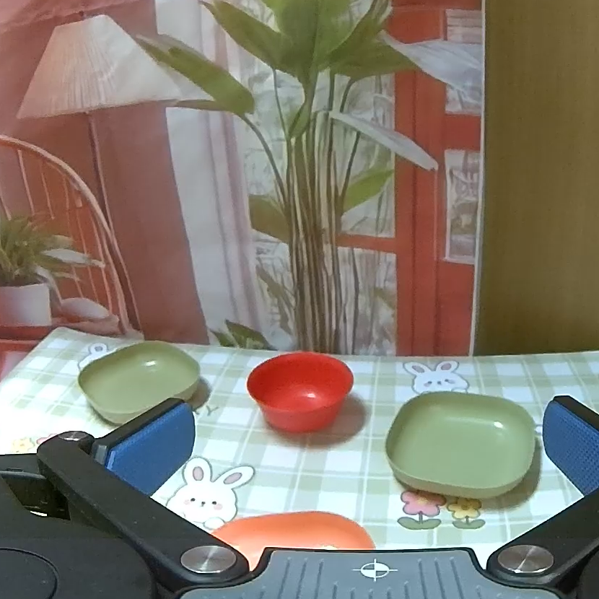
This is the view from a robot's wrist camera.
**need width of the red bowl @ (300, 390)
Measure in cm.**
About 11.2 cm

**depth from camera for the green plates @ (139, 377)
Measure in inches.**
About 25.9 in

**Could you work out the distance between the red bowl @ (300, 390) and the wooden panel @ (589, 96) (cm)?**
About 51.4 cm

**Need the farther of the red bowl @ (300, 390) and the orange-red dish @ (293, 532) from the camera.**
The red bowl

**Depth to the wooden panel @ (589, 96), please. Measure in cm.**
About 62.5 cm

